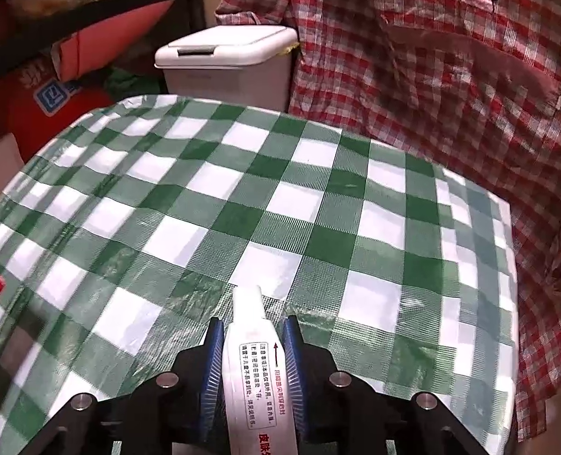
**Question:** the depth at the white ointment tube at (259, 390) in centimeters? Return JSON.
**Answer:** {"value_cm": 9.2}

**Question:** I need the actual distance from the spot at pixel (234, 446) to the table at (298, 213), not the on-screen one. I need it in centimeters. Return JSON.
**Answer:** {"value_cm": 14.0}

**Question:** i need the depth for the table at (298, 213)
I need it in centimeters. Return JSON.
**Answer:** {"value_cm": 18.6}

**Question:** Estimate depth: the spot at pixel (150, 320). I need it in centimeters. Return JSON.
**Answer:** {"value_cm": 13.4}

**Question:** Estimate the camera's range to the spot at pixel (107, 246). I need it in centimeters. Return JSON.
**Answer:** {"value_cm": 16.2}

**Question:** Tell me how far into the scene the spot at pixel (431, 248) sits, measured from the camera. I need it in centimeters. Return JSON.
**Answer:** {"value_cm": 17.2}

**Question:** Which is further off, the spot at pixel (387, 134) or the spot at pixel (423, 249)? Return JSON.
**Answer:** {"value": "spot at pixel (387, 134)"}

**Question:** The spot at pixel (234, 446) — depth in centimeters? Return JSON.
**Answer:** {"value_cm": 7.8}

